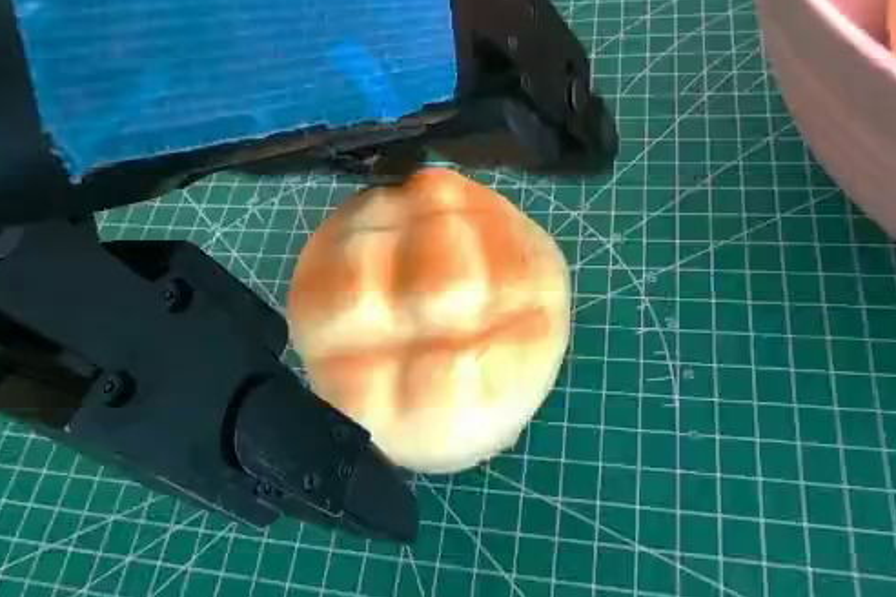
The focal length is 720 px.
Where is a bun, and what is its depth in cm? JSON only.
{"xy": [430, 313], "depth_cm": 16.6}
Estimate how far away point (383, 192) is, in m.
0.189
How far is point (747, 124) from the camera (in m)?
0.229
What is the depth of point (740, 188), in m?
0.218
